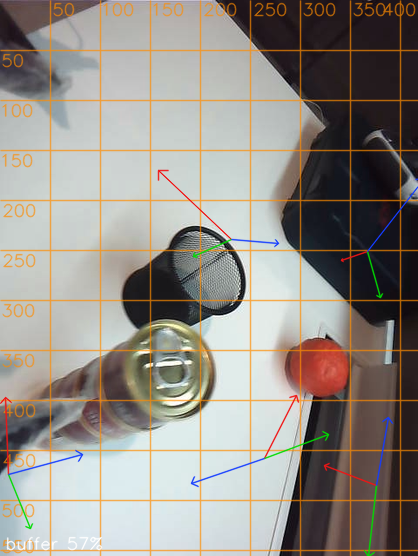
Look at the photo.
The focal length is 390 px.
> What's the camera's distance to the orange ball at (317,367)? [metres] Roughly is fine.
~0.49 metres
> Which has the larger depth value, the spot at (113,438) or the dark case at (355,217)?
the dark case at (355,217)
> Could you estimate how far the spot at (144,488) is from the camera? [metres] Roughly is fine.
~0.36 metres
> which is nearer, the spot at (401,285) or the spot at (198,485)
the spot at (198,485)
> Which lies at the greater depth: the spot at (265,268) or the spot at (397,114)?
the spot at (397,114)
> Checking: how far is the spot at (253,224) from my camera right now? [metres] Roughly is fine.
~0.61 metres
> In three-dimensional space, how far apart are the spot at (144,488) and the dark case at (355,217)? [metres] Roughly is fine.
~0.49 metres
